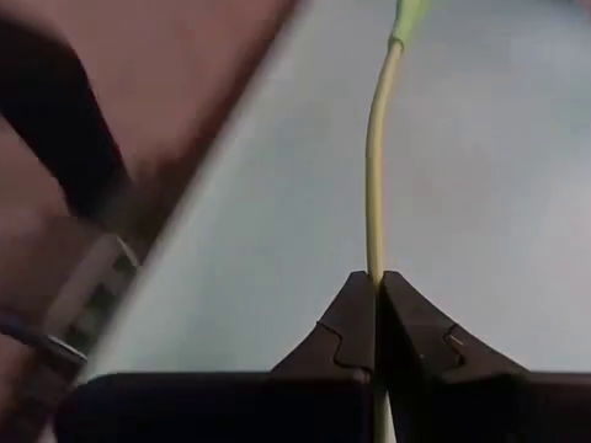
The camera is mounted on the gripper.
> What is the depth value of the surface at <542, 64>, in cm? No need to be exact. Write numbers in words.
thirty-three centimetres
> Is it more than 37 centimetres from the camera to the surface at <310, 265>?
no
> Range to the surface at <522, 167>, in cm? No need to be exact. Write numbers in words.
twenty-eight centimetres
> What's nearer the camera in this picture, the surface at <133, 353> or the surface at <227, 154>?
the surface at <133, 353>
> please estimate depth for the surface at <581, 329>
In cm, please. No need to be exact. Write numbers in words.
twenty-three centimetres
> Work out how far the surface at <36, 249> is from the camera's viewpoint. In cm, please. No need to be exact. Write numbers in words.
fifteen centimetres
